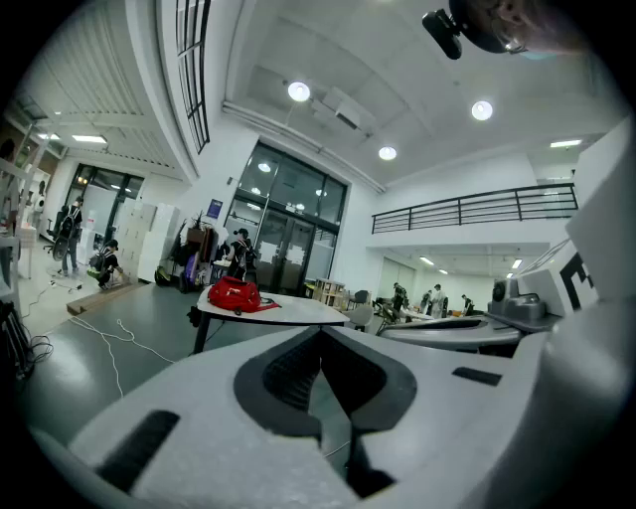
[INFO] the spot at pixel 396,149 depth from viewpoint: 3.76 m
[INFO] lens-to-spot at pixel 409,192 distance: 4.46 m
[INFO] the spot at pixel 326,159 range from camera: 4.62 m
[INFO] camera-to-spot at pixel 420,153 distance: 3.52 m
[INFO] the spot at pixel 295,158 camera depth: 4.48 m
